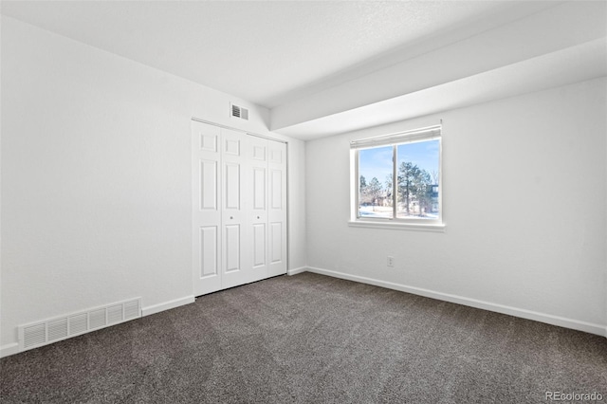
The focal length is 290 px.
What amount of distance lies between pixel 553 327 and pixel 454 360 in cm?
132

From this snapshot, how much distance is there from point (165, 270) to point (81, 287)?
2.46ft

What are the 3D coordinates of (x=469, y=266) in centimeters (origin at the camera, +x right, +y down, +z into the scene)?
(186, 72, 321)

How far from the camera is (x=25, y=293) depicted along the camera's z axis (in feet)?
7.46

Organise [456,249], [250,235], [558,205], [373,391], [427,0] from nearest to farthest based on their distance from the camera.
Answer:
[373,391]
[427,0]
[558,205]
[456,249]
[250,235]

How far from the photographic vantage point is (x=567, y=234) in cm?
265

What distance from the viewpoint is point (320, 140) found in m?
4.75

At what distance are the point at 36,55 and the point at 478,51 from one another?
364 cm

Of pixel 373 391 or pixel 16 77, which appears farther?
pixel 16 77

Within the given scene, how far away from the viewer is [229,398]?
1.68m

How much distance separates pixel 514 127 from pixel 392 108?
1222mm

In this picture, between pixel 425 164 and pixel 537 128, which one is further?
pixel 425 164

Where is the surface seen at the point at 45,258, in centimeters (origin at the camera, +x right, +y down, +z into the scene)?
(-213, 46, 237)

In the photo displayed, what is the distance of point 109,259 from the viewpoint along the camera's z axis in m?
2.73

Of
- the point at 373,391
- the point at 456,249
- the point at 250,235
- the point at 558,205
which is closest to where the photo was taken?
the point at 373,391

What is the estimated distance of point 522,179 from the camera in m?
2.88

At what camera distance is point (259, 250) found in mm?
4250

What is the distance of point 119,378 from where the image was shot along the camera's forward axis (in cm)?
188

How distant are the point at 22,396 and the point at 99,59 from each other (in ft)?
8.79

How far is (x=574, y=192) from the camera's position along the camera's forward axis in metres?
2.62

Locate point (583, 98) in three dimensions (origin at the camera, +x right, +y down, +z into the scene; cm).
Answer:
(250, -93, 257)

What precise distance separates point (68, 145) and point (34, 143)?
22cm

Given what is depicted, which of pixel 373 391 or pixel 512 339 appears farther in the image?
pixel 512 339
